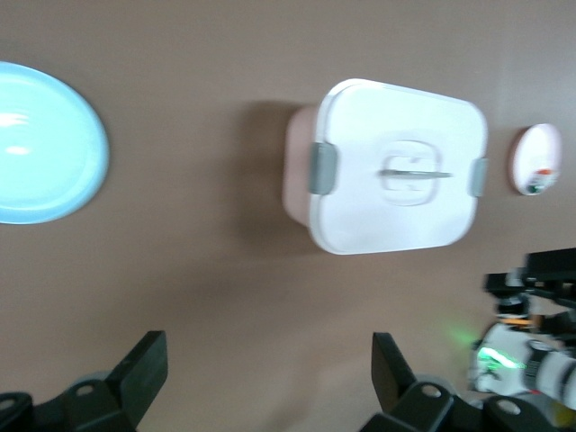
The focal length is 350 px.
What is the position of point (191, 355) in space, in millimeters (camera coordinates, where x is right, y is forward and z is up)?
(-166, 578, -226)

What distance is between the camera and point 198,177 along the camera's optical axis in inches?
20.71

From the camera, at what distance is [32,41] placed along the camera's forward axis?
0.407 m

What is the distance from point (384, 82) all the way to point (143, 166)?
452 mm

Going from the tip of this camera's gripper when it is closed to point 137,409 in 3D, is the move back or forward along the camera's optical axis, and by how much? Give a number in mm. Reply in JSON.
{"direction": "back", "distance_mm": 41}

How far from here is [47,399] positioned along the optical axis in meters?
0.489

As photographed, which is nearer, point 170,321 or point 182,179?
point 182,179

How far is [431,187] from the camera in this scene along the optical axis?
542 millimetres

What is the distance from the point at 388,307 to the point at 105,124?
2.112ft

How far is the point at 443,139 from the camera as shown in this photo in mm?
534

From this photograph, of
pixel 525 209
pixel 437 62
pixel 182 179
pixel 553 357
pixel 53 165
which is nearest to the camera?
pixel 53 165

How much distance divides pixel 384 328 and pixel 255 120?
53.5cm

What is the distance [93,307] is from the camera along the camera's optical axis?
49.3cm

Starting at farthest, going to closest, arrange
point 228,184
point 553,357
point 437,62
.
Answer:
point 553,357 > point 437,62 > point 228,184

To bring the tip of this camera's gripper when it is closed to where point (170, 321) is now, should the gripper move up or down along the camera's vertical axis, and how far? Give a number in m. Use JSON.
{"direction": "down", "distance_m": 0.099}

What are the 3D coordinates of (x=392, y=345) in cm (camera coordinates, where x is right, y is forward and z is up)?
(4.0, 13.6, -4.9)

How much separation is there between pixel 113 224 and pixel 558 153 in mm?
1125

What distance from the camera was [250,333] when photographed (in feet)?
2.041

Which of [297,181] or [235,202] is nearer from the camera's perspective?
[297,181]

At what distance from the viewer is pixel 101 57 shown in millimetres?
440

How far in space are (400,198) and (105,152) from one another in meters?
0.412

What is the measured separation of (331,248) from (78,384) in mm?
392

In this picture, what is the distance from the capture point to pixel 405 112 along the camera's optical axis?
487 millimetres

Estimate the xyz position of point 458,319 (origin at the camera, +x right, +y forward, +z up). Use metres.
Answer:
(0.440, 0.908, -0.260)

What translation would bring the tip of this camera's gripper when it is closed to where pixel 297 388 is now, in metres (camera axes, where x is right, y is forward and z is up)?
(0.024, 0.534, -0.276)

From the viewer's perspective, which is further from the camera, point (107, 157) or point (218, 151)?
point (218, 151)

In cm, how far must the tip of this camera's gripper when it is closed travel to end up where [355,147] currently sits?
34.9
